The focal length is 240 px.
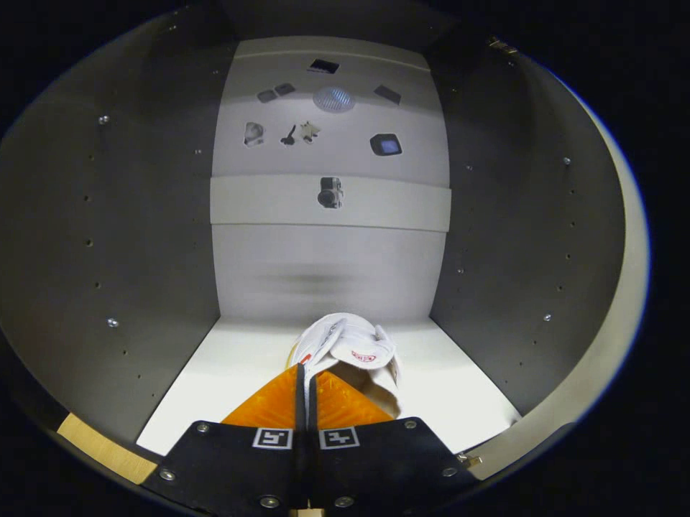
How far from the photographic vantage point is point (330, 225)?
0.31 metres

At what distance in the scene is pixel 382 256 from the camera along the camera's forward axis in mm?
326

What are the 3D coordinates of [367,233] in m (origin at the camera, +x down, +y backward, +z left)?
(-0.038, -0.315, -0.031)

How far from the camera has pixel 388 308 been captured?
0.35m

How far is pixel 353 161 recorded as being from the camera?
292 millimetres

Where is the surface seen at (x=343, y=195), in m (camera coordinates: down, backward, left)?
(-0.094, -0.298, 0.000)

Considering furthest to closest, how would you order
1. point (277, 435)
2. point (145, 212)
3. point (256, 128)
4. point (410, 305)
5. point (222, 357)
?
point (410, 305), point (256, 128), point (222, 357), point (145, 212), point (277, 435)

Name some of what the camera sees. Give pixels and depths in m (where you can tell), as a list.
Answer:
- white shoe (353, 346)
- cabinet floor (229, 359): 0.216 m

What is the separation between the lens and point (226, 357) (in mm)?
219

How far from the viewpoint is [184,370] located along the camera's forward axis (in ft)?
0.58

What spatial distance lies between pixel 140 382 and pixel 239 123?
366 millimetres

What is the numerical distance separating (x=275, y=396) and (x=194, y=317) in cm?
19.4

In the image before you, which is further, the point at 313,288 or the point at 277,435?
the point at 313,288

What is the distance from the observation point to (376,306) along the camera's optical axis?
1.133 feet

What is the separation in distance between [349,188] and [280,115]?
0.16 m

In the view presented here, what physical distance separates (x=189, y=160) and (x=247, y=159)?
87 mm

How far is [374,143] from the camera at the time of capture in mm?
291

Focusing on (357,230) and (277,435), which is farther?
(357,230)
